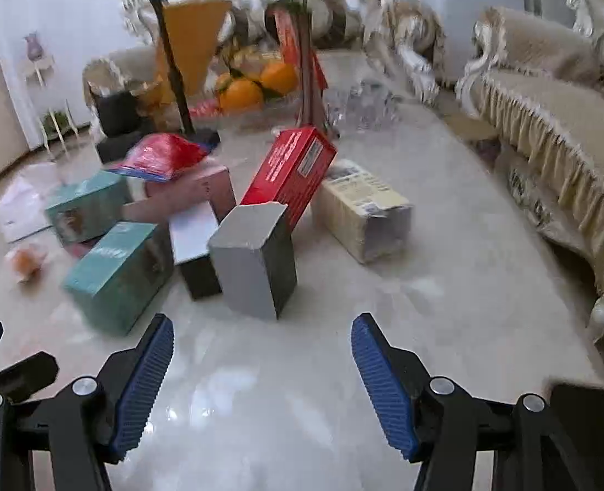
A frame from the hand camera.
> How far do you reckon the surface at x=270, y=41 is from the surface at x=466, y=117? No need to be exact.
111 centimetres
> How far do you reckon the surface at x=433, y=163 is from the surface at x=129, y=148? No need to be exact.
50 centimetres
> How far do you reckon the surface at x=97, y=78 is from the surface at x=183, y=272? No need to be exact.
159 centimetres
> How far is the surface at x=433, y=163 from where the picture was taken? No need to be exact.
39 centimetres
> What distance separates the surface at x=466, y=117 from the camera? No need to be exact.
102 centimetres
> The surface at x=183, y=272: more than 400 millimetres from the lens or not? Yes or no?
no
